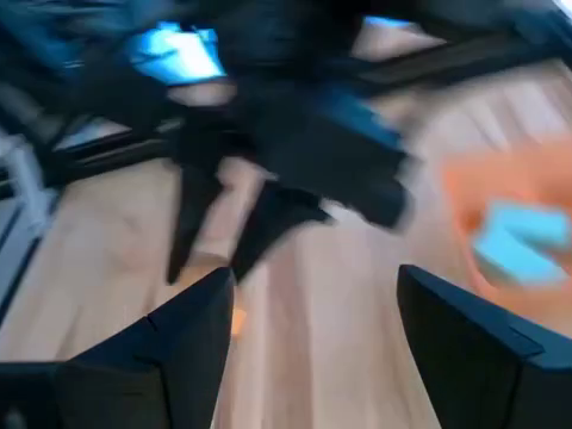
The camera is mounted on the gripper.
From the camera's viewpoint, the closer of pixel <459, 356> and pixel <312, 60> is pixel <459, 356>.
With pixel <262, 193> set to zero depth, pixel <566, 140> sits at 140 mm.
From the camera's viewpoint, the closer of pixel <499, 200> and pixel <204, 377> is pixel <204, 377>.
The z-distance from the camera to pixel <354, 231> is 406 mm.
